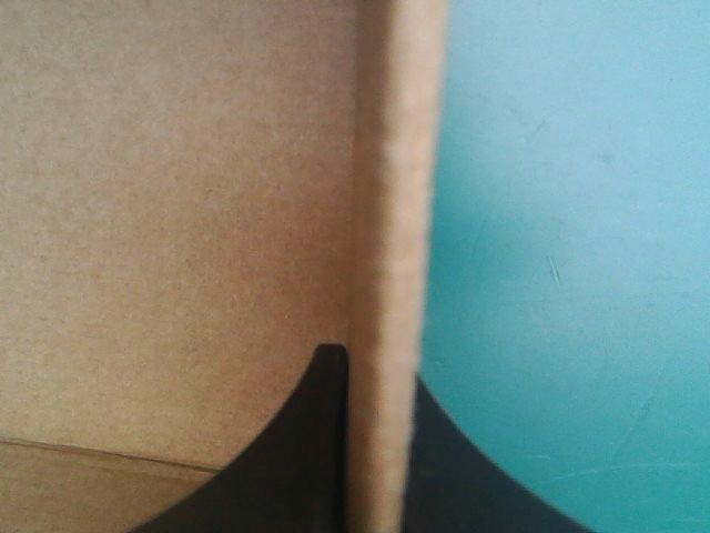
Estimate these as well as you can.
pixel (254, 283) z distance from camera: 16.0 centimeters
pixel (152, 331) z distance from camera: 16.4 centimeters
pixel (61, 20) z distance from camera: 15.0 centimeters
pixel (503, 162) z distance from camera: 17.2 centimeters
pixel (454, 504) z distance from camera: 6.5 centimeters
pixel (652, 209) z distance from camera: 17.0 centimeters
